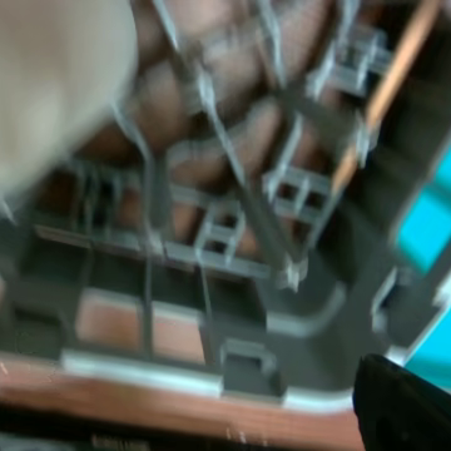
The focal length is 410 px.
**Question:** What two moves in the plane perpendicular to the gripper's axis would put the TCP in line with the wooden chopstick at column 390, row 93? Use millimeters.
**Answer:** right 100 mm / up 45 mm

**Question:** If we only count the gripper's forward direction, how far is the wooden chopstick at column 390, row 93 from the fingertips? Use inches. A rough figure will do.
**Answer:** 5 in

